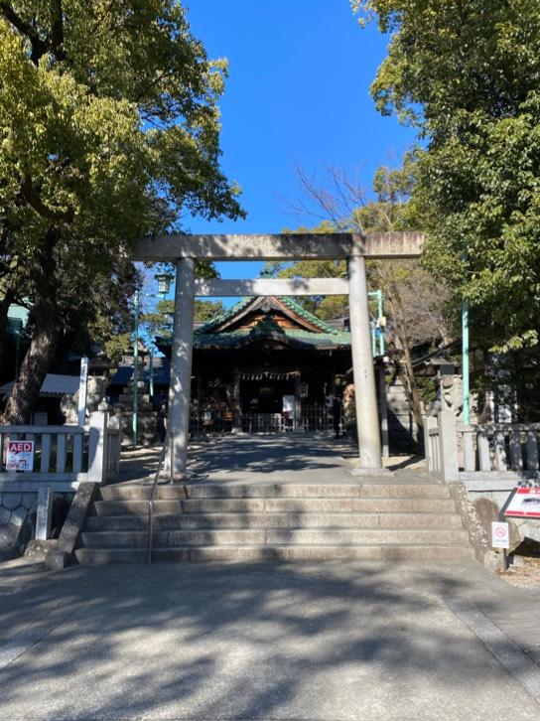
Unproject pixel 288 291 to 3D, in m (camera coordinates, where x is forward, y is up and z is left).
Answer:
(10.88, 1.29, -0.35)

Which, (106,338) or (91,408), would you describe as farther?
(106,338)

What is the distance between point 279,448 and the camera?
15.1 m

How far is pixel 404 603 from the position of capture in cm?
510

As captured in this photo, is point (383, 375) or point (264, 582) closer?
point (264, 582)

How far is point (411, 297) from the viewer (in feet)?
61.4

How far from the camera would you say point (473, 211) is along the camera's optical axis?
276 inches

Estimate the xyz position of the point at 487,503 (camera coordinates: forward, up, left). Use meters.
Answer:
(8.00, -2.00, -3.06)

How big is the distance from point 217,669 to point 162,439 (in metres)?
15.2

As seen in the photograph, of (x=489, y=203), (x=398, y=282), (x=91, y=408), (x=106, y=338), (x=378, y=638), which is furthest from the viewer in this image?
(x=106, y=338)

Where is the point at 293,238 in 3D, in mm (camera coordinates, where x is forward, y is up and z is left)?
(10428, 2174, -419)

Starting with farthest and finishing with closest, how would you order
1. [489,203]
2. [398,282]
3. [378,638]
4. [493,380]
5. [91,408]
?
1. [398,282]
2. [91,408]
3. [493,380]
4. [489,203]
5. [378,638]

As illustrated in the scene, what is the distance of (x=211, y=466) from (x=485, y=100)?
7.58 metres

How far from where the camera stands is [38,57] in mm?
8279

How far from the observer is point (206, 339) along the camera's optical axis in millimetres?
21583

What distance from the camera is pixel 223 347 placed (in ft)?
67.7

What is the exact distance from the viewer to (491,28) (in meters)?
7.55

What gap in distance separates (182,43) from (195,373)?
47.4 ft

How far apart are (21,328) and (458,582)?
2366cm

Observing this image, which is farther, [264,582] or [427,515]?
[427,515]

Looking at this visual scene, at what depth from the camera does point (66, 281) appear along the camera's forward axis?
57.3ft

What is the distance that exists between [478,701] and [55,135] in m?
7.25

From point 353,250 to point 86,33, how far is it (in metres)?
5.31
